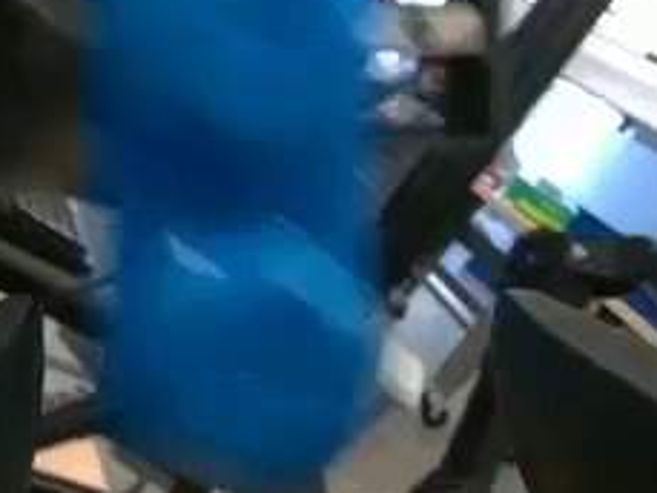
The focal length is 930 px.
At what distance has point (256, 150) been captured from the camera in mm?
102

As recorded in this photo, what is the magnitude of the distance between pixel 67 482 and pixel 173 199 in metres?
0.69

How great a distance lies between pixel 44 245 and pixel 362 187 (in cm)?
84.9

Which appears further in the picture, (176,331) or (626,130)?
(626,130)

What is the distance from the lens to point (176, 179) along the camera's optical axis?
104 mm

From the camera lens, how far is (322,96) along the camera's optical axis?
101 mm

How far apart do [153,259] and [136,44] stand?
24 millimetres

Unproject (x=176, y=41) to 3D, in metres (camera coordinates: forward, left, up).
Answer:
(0.100, 0.017, 0.023)

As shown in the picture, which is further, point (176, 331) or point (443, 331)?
point (443, 331)

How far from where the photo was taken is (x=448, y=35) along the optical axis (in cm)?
22.2

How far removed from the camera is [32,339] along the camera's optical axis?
3.87 inches

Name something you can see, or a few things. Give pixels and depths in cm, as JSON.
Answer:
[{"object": "blurred brick", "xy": [228, 210], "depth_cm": 10.4}]

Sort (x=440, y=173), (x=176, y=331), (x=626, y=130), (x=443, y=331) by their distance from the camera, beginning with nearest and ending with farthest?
(x=176, y=331), (x=440, y=173), (x=443, y=331), (x=626, y=130)

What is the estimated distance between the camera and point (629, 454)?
0.283ft

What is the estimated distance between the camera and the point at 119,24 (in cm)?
10.1

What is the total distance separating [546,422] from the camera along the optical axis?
100 mm

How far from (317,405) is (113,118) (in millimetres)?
39

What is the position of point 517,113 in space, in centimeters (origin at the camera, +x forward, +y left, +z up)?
(64.3, -12.3, 9.0)
